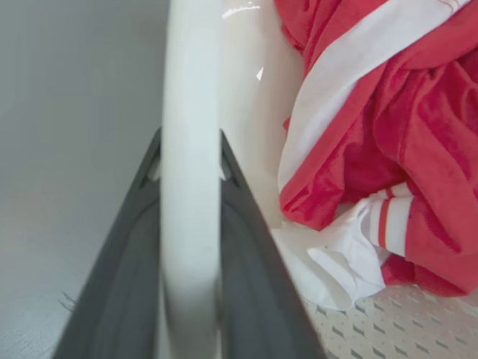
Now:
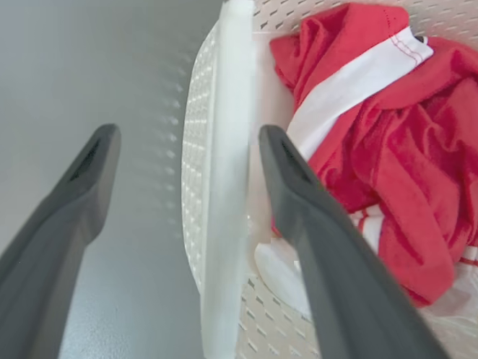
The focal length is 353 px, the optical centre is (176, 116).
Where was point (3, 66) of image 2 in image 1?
[14, 49]
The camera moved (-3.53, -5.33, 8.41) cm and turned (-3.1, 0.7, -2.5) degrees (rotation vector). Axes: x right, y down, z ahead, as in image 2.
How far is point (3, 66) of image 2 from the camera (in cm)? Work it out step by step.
Match in image 1: (14, 49)
Lens distortion: small
Without the rotation = (14, 49) rotated by (3.1, -0.7, 2.5) degrees = (10, 21)
Disparity in y = 21 - 66 = -45 px
Pixels from centre = 21 - 116 = -95 px
Depth = (focal length * move down - pixels from centre * move ahead) / disparity = (353 * (-5.33) - (-95) * 8.41) / (-45) = (-1881.49 - (-798.95)) / (-45) = -1082.54 / (-45) = 24.1 cm
